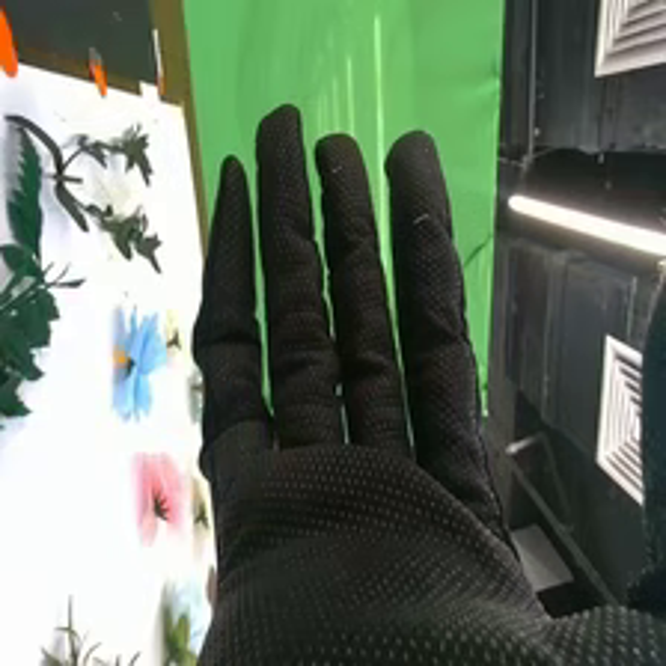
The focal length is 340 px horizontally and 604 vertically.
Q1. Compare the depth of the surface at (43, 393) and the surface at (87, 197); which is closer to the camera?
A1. The nearer one is the surface at (43, 393).

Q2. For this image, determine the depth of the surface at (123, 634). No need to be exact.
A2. The surface at (123, 634) sits about 232 mm away.

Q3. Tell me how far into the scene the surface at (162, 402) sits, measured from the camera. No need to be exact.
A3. Maybe 320 mm.

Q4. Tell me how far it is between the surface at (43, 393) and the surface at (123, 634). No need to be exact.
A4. I get 112 mm.

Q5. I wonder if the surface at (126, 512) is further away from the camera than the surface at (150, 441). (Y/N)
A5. N.

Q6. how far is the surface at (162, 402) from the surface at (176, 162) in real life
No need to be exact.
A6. About 193 mm.

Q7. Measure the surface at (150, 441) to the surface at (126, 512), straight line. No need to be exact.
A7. About 48 mm apart.

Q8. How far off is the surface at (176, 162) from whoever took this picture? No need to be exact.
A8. 424 mm, roughly.

